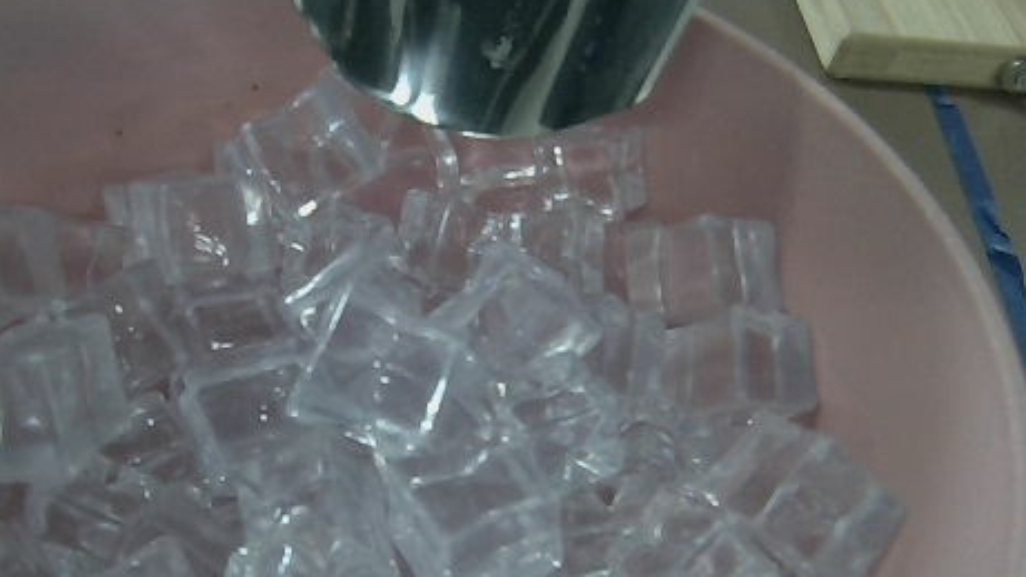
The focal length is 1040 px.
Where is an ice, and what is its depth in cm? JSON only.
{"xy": [36, 402], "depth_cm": 18.4}
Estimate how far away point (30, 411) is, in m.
0.184
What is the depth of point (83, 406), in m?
0.189
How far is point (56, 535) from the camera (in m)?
0.183
